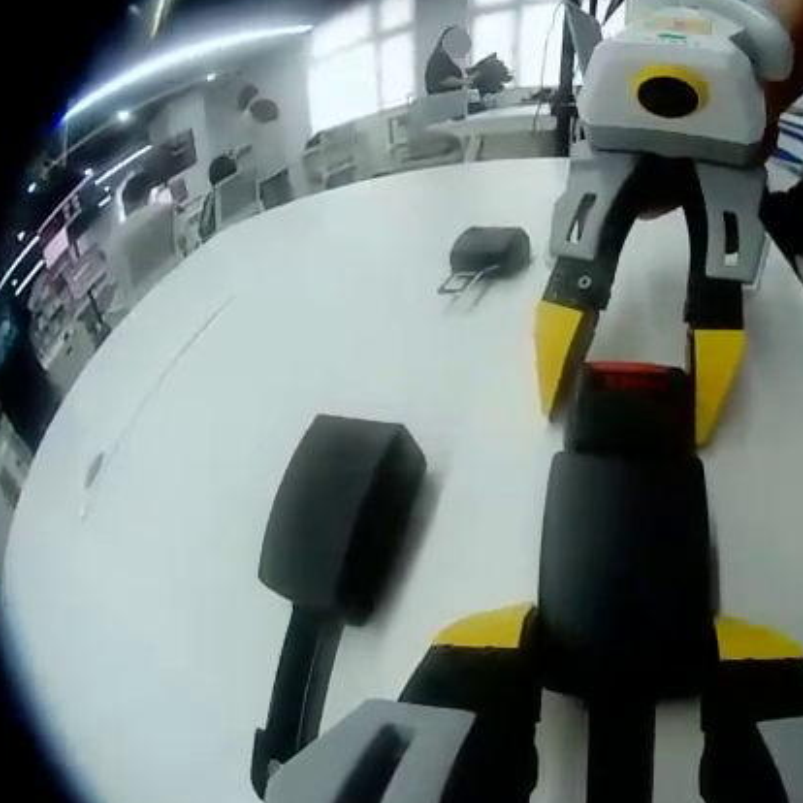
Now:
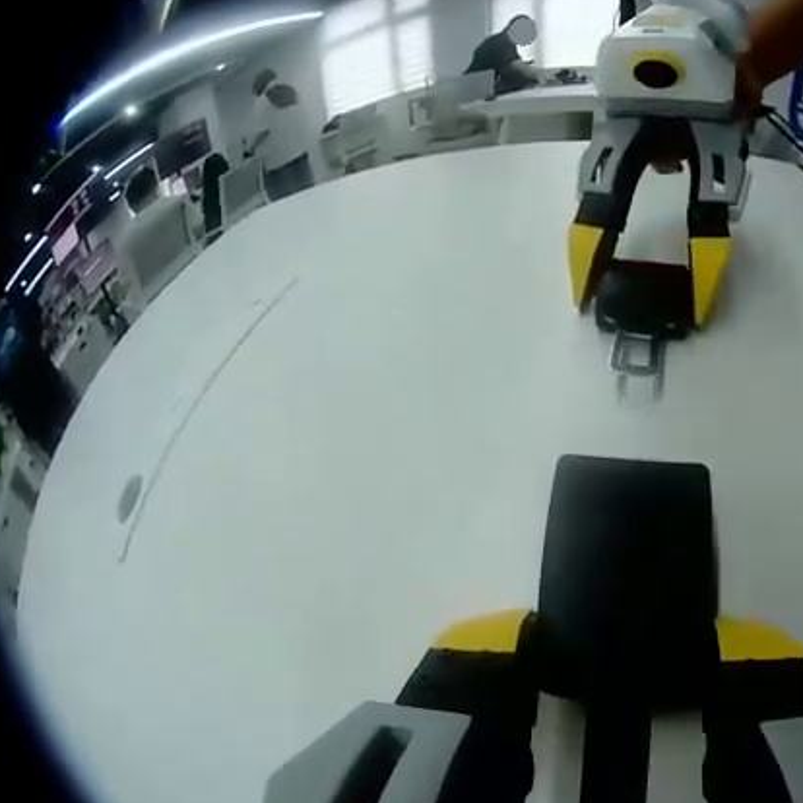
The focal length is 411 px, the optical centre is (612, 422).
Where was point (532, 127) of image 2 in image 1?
[498, 145]
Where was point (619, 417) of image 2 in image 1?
[394, 386]
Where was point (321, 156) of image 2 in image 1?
[302, 171]
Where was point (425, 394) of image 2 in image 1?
[281, 375]
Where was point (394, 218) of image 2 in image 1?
[318, 236]
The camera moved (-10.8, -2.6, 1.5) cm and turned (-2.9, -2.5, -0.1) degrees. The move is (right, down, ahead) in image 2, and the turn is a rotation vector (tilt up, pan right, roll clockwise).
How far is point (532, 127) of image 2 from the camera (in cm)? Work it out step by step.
Same point in image 1: (498, 145)
Lens distortion: too large to triangulate
Depth by eye ≈ 204.2 cm
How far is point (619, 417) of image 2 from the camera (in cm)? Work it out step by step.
Same point in image 1: (394, 386)
Lens distortion: too large to triangulate
Depth by eye ≈ 17.9 cm
